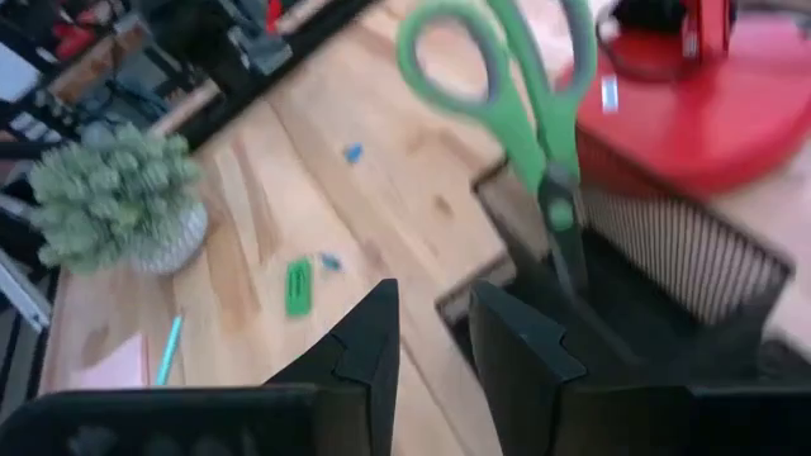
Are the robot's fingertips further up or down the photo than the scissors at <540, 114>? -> Down.
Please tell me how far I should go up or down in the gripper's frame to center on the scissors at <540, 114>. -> Up 0.038 meters.
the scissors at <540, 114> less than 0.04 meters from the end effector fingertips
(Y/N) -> N.
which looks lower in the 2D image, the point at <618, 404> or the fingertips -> The point at <618, 404>.
